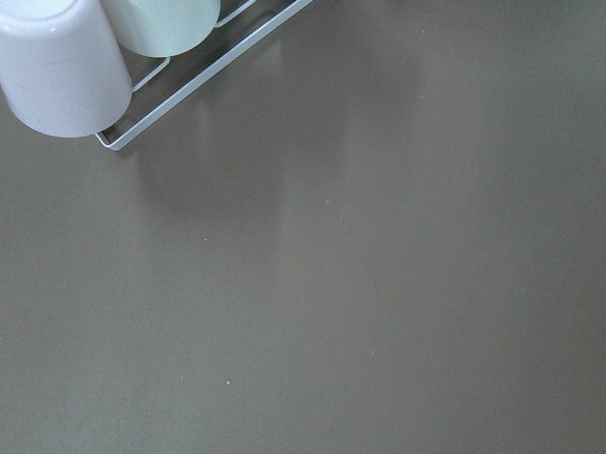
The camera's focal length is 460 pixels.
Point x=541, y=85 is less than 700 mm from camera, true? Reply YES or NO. YES
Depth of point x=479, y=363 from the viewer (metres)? ~0.346 m
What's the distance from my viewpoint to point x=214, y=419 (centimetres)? ~35.7 cm
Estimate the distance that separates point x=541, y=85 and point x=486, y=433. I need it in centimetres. ~26.8 cm
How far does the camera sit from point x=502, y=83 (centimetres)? ~34.9 cm
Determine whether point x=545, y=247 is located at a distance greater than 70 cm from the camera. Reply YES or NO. NO
